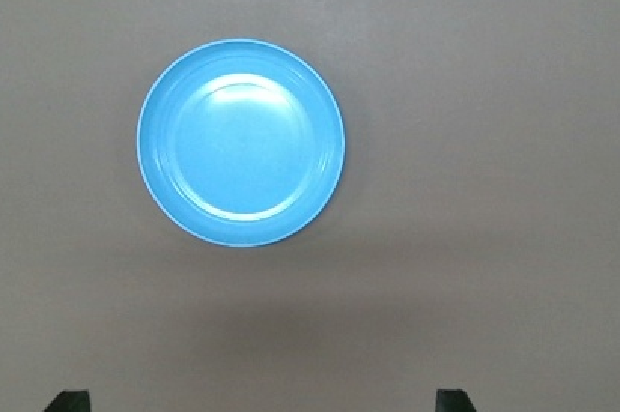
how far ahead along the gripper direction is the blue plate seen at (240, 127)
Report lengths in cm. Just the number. 41.0
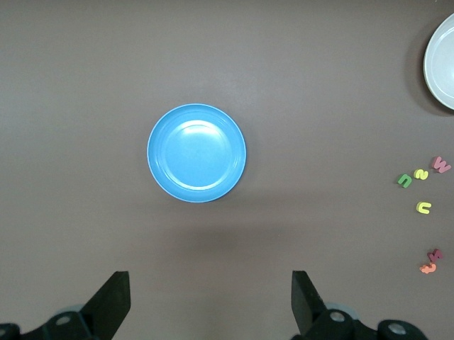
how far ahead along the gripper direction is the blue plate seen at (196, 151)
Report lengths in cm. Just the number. 40.5
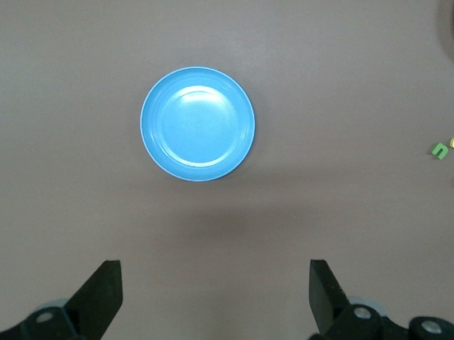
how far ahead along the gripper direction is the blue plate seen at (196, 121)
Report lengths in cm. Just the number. 40.4
